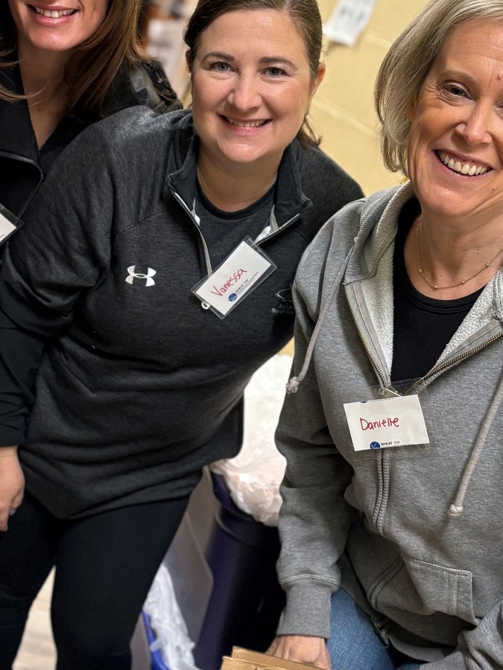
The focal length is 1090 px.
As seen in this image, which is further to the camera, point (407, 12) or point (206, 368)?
point (407, 12)

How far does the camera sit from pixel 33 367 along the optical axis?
5.87ft

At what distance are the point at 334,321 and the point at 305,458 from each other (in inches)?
9.9

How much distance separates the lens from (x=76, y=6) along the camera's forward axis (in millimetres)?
1685

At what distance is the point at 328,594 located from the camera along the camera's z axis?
1.69 metres

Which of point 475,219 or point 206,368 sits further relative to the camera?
point 206,368

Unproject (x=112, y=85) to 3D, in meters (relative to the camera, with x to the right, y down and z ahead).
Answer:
(-0.24, -0.43, 1.84)

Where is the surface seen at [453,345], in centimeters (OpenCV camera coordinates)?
(27, 1, 148)

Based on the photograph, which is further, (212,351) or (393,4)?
(393,4)

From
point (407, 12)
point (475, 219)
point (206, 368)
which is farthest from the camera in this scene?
point (407, 12)

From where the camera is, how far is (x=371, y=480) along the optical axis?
1583 millimetres

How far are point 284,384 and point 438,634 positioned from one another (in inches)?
42.4

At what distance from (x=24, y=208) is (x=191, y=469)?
1.73ft

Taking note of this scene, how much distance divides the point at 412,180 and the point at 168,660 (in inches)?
44.2

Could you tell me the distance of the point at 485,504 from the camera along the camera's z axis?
149 centimetres

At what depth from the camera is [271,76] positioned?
161 cm

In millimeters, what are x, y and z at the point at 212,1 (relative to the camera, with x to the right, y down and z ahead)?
(-60, -507, 1652)

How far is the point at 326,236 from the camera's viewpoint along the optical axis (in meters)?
1.66

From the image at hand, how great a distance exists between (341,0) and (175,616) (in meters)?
2.69

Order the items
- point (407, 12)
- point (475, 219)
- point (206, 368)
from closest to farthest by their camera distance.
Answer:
point (475, 219), point (206, 368), point (407, 12)

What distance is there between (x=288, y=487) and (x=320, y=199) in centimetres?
47

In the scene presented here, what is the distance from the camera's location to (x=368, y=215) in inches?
63.3

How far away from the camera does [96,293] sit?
1725 mm
